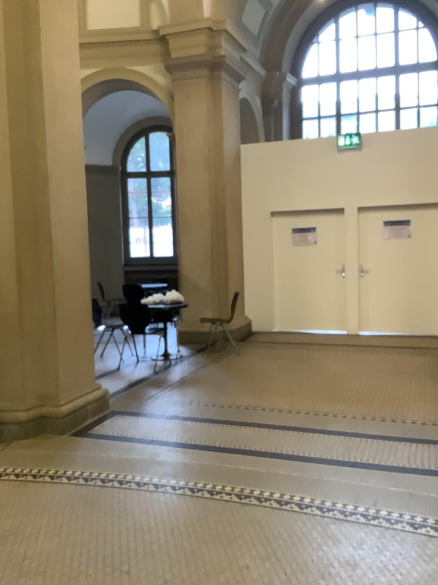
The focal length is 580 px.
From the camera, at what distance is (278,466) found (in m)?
3.96

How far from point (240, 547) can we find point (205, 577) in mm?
298

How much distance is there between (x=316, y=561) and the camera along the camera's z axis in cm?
279

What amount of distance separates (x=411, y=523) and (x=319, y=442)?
1312mm

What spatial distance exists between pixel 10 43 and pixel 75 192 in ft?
4.13

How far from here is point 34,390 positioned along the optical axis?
4.80 meters

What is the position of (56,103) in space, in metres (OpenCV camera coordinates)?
(-1.36, -1.58, 4.82)

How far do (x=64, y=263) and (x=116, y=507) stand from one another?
2212mm

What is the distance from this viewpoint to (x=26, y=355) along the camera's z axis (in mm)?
4746

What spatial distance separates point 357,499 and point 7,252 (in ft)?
10.3

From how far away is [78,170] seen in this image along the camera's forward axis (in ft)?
16.2

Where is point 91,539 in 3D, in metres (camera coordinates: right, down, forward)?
(-0.66, 1.28, 3.03)

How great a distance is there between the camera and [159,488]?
3655 mm

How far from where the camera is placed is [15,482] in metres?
3.78

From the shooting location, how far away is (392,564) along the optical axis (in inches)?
108

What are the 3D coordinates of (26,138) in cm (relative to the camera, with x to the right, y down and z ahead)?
(-155, -124, 466)

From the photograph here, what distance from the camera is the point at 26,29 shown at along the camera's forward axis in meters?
4.62
